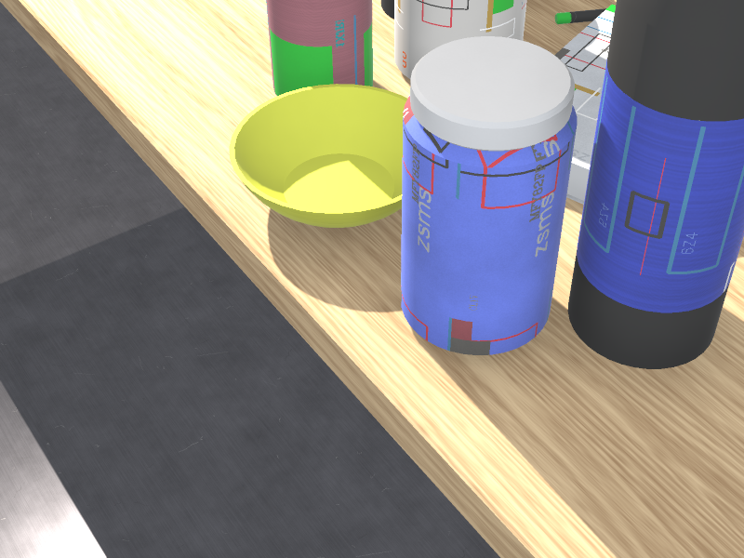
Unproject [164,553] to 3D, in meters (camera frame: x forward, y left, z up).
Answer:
(1.296, 0.245, -0.324)

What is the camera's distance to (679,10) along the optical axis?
0.424m

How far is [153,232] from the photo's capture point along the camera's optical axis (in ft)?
5.634

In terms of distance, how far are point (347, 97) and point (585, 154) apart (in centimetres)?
14.9

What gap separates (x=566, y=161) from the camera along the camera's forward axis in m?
0.489

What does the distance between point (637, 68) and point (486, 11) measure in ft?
0.814

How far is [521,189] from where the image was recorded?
47.8 cm

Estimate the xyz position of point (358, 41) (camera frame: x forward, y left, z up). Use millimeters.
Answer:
(682, 8, 147)

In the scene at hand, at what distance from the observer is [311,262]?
23.96 inches

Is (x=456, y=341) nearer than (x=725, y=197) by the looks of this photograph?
No

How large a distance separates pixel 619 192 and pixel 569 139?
0.110 feet

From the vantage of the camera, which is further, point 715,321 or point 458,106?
point 715,321

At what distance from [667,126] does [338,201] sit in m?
0.236

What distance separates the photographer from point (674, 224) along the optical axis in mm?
485

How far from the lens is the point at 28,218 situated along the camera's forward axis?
1.745 meters

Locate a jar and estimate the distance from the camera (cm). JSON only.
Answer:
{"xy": [484, 192], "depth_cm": 47.8}

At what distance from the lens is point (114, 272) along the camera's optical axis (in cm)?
165.0

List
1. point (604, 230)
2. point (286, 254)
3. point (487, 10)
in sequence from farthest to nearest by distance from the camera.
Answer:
point (487, 10) > point (286, 254) > point (604, 230)
